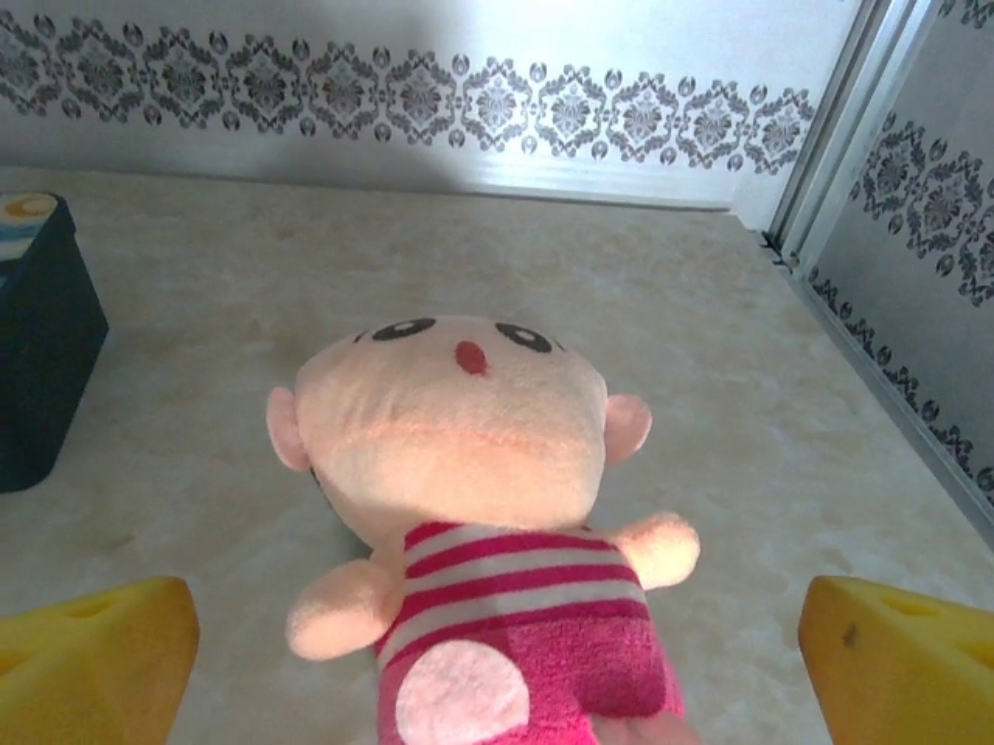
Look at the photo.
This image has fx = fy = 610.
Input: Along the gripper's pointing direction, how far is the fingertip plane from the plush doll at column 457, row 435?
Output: 0.092 m
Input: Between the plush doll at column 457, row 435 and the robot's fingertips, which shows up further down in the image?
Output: the robot's fingertips
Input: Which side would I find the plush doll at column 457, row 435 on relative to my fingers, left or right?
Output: left
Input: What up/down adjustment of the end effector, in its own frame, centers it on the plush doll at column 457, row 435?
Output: down: 0.024 m
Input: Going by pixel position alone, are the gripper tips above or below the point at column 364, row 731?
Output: above
